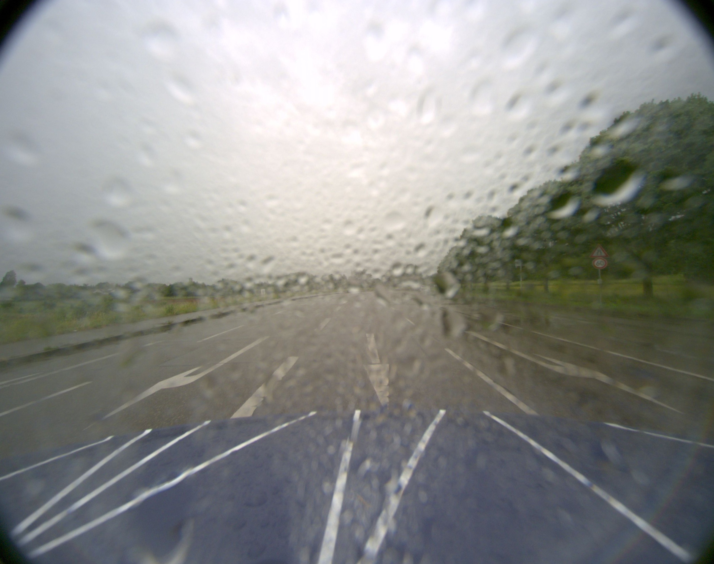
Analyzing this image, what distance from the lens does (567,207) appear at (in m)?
16.7

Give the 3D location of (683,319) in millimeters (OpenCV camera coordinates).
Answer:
(11984, 1254, 9232)

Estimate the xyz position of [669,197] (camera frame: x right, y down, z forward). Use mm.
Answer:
(15344, -4282, 12351)

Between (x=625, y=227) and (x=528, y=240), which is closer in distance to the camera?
(x=625, y=227)

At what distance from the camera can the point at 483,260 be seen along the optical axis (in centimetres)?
3427

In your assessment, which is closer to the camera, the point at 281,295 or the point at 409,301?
the point at 409,301

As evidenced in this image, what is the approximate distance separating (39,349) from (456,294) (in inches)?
1378

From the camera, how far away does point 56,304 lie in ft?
240

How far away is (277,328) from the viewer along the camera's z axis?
9.78m

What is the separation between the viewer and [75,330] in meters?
9.45

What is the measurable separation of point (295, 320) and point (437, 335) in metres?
6.82

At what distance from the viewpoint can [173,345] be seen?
7726 mm

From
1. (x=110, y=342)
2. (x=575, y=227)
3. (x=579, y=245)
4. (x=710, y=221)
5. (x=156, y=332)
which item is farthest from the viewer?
(x=579, y=245)

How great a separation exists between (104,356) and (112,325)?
16.2 feet

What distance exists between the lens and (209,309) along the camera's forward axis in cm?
1688

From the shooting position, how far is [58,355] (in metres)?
6.74

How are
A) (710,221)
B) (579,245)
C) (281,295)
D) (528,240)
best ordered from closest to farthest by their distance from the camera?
1. (710,221)
2. (579,245)
3. (528,240)
4. (281,295)

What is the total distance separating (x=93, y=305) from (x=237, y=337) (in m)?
49.3

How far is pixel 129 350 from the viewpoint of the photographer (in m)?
7.40

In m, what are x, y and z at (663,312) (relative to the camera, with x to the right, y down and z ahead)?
(11.82, 1.08, 9.71)

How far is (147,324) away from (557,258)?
31760mm

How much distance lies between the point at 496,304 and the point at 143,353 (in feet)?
78.1
